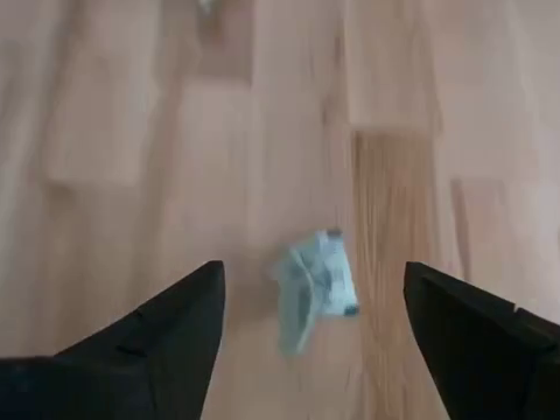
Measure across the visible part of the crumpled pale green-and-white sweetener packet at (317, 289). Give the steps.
Physical size: about 3.1 cm
Edge pixels: (278, 298), (352, 282)
Size in pixels = sqrt((352 - 278)^2 + (298 - 282)^2) = 76 px
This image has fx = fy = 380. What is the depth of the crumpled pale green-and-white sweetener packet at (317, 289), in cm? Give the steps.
Depth = focal length * physical size / size in pixels = 380 * 3.1 / 76 = 15.5 cm
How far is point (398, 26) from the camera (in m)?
0.195
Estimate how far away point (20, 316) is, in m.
0.135
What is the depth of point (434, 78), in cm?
18.8
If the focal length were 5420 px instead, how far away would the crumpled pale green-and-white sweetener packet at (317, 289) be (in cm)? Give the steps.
Depth = focal length * physical size / size in pixels = 5420 * 3.1 / 76 = 221.1 cm
